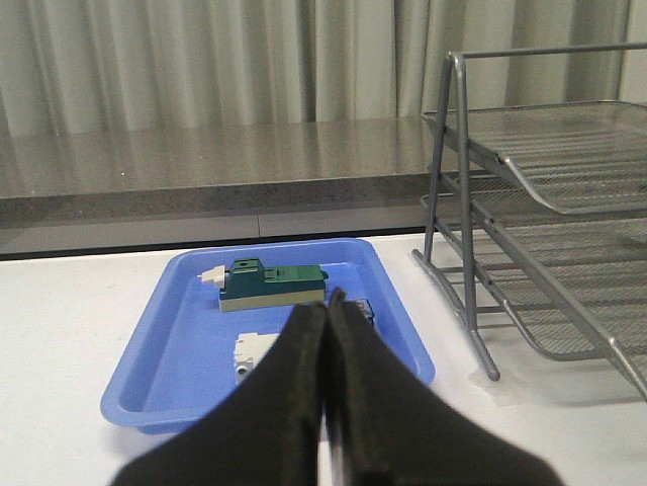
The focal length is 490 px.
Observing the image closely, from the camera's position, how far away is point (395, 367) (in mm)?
87

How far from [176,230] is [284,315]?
0.286m

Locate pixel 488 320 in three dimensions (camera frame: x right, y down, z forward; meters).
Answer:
(0.170, 0.103, 0.513)

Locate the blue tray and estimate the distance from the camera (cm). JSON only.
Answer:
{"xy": [192, 343], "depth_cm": 49.5}

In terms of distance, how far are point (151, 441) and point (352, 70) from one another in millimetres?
983

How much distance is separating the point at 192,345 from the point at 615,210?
387mm

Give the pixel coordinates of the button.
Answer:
(366, 311)

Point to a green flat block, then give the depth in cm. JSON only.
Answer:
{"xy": [270, 285], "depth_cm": 55.0}

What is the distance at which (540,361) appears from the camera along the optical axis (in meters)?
0.445

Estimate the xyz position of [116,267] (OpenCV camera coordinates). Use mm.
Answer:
(-287, 65, 689)

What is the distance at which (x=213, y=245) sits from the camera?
0.753 metres

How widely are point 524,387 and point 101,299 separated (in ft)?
1.566

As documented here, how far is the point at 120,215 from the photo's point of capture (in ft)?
2.387

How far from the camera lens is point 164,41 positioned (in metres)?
1.126

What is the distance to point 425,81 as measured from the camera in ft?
3.935

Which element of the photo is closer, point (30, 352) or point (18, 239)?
point (30, 352)

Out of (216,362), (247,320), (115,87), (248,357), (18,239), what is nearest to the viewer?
(248,357)

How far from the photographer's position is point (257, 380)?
3.32 inches

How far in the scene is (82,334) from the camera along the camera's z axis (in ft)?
1.745

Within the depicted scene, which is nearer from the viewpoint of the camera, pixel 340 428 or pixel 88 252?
pixel 340 428

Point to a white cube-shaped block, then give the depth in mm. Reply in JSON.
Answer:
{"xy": [254, 349], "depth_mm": 417}
